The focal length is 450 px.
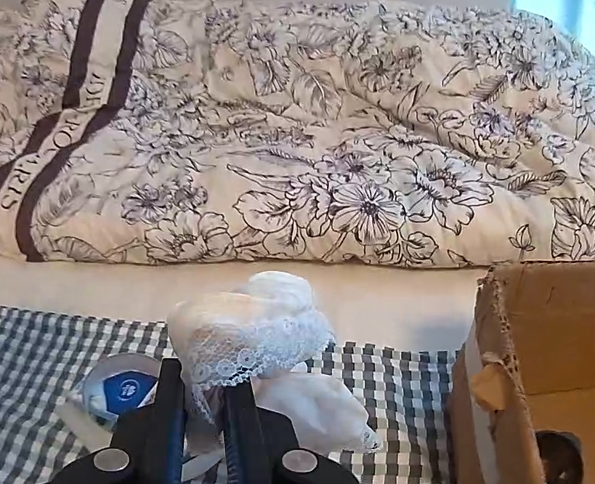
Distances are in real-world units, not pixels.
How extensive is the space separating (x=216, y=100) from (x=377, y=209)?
38.0 centimetres

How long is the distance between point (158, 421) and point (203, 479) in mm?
263

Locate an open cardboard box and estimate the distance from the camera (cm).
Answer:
(493,351), 24.0 cm

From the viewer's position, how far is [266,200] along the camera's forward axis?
50.7 cm

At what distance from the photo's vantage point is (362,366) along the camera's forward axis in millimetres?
383

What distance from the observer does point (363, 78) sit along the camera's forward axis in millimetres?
689

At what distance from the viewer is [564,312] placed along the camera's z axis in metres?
0.291

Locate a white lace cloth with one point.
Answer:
[253, 329]

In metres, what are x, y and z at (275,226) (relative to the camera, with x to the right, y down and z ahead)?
(-0.024, -0.017, 0.495)

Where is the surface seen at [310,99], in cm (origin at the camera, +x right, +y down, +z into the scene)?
(2.7, -23.1, 71.2)

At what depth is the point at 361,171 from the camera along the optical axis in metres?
0.539

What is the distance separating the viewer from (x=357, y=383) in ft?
1.204

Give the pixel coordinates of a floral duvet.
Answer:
[275,133]

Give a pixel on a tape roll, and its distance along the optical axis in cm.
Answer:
(123, 387), 34.3 cm

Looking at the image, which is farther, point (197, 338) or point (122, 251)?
point (122, 251)

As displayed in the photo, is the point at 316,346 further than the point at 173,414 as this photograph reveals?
Yes

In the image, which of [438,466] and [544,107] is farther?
[544,107]

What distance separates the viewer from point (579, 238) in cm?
45.0

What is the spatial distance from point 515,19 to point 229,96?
1.775ft

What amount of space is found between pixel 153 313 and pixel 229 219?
0.135 metres

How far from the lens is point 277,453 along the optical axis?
8.1 centimetres
